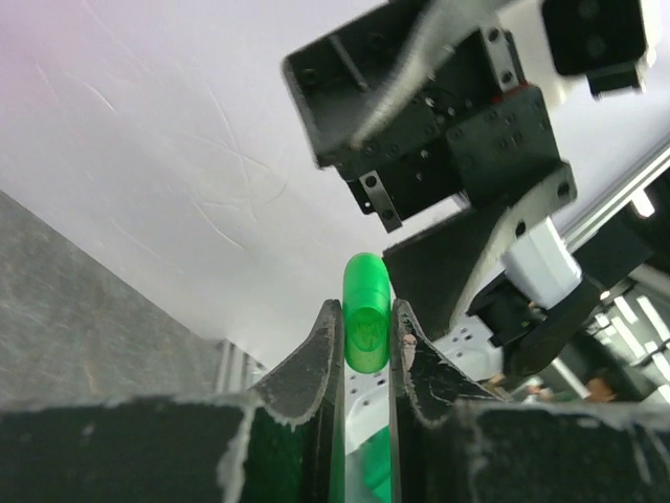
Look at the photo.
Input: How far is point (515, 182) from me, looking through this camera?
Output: 21.9 centimetres
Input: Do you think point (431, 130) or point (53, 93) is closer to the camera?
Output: point (431, 130)
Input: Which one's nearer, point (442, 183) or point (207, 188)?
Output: point (442, 183)
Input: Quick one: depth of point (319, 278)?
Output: 75.0 centimetres
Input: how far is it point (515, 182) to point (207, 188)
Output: 53.6 centimetres
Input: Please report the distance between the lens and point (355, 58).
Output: 18.1 centimetres
